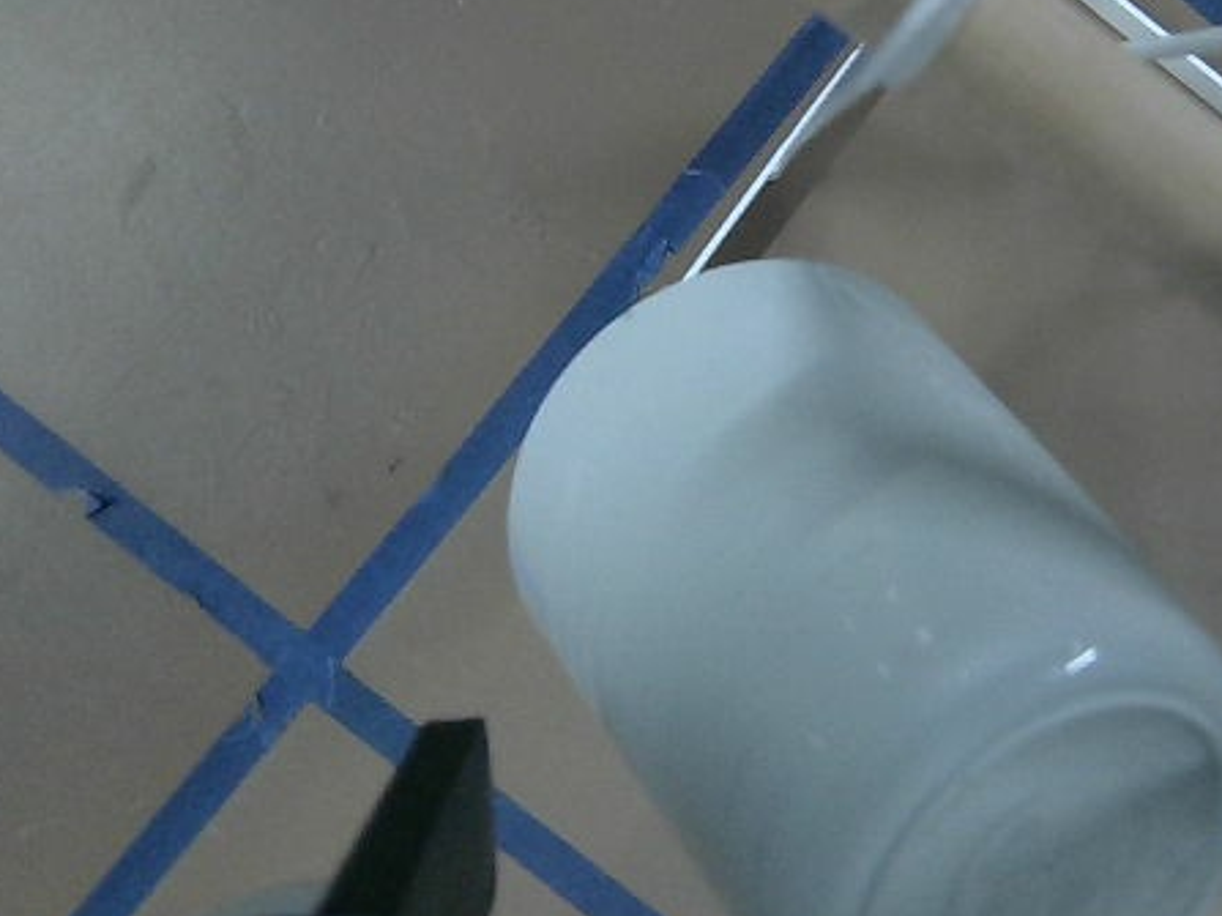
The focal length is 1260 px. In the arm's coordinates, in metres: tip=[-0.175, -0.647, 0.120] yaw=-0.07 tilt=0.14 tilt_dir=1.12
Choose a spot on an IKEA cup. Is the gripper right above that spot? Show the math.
IKEA cup: at (854, 641)
Spot straight below the gripper: (869, 751)
Error right in the image ~ -0.004 m
Error up in the image ~ 0.021 m
Image right, in the arm's axes = (cos(yaw), sin(yaw)) = (cos(-0.07), sin(-0.07)) = (0.998, -0.070)
Image up, in the arm's axes = (-sin(yaw), cos(yaw)) = (0.070, 0.998)
Move = error right * image right + error up * image up = -0.004 * (0.998, -0.070) + 0.021 * (0.070, 0.998) = (-0.003, 0.021) m
New position = tip + move = (-0.175, -0.647) + (-0.003, 0.021) = (-0.178, -0.626) m
Length of the move = sqrt((-0.003)**2 + 0.021**2) = 0.021 m
Lined up (within 0.02 m)? 0.021 >= 0.02, so no
